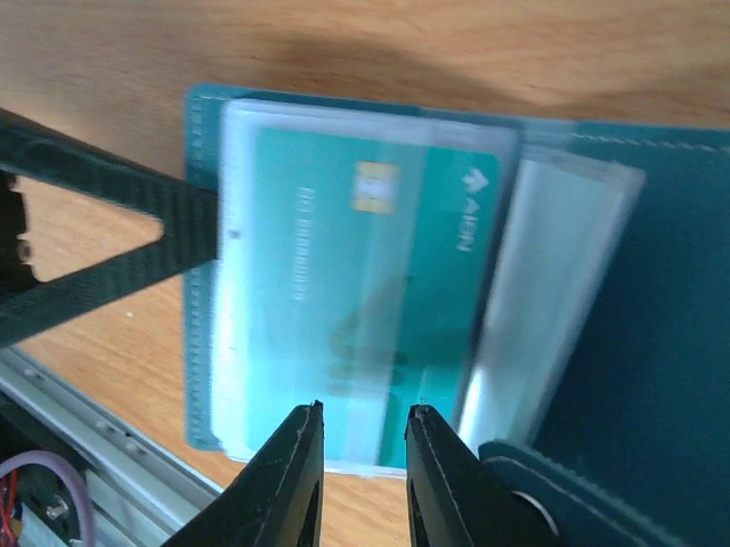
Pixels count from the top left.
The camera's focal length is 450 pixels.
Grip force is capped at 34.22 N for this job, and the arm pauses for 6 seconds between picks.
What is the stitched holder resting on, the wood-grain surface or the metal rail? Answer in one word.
Surface
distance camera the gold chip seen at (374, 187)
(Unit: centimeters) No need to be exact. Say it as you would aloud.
Nine centimetres.
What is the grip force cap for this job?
34.22 N
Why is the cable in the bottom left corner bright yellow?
The thick cable in that corner is actually purple, not yellow.
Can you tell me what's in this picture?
A teal card with a chip sits in a clear sleeve on a dark teal stitched holder, which lies on a wood-grain surface with black gripper parts around it.
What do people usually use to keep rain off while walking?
An umbrella
